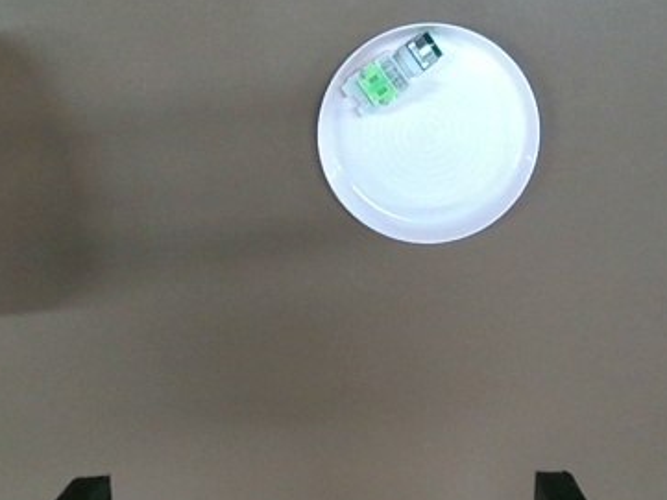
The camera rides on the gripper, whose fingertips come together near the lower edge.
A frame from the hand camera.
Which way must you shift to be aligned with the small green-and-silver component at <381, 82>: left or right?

right

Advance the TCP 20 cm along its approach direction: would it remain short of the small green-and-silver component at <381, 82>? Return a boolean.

true

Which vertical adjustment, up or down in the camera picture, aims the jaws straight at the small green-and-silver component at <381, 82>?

up

